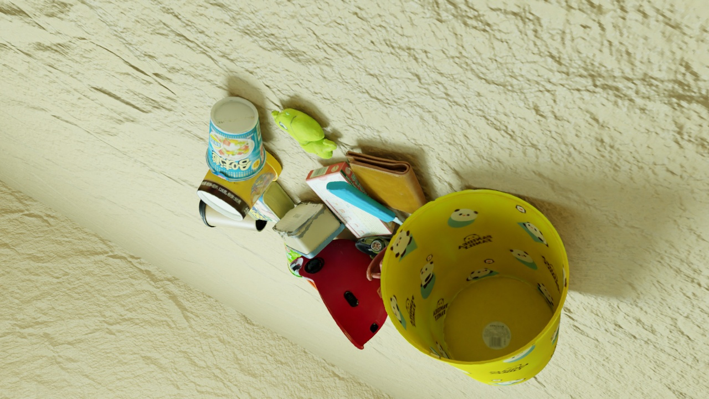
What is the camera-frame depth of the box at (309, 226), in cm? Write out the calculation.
Edge pixels: (286, 246), (328, 208)
Actual size across the view ≈ 10.4 cm
Size in pixels = sqrt((328 - 286)^2 + (246 - 208)^2) = 57 px
Focal length ≈ 510 px
Depth = focal length * actual size / size in pixels = 510 * 10.4 / 57 = 93.1 cm
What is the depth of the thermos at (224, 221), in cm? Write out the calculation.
Edge pixels: (198, 207), (264, 228)
Actual size across the view ≈ 15.3 cm
Size in pixels = sqrt((264 - 198)^2 + (228 - 207)^2) = 69 px
Depth = focal length * actual size / size in pixels = 510 * 15.3 / 69 = 113.1 cm
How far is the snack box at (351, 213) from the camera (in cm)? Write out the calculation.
Edge pixels: (322, 166), (377, 235)
Actual size across the view ≈ 14.5 cm
Size in pixels = sqrt((377 - 322)^2 + (235 - 166)^2) = 88 px
Depth = focal length * actual size / size in pixels = 510 * 14.5 / 88 = 84.0 cm
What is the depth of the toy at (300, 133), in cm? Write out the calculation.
Edge pixels: (275, 110), (328, 159)
Actual size across the view ≈ 10.4 cm
Size in pixels = sqrt((328 - 275)^2 + (159 - 110)^2) = 72 px
Depth = focal length * actual size / size in pixels = 510 * 10.4 / 72 = 73.7 cm
